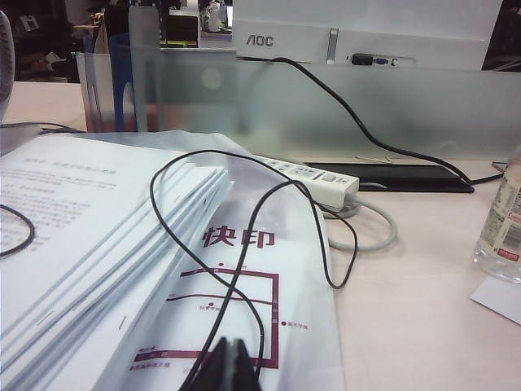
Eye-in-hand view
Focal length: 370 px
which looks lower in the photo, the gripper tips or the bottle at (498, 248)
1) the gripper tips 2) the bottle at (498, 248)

1) the gripper tips

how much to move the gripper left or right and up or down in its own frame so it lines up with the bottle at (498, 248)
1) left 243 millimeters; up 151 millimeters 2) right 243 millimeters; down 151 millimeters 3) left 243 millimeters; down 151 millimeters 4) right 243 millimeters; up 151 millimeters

2) right 243 millimeters; down 151 millimeters

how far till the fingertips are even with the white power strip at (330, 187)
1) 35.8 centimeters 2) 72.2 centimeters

1) 35.8 centimeters

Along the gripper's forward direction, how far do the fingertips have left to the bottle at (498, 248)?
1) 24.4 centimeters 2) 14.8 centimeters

1) 24.4 centimeters

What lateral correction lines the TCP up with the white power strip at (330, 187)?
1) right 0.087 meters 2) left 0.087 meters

1) right 0.087 meters

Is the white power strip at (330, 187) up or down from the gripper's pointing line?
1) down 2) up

1) down

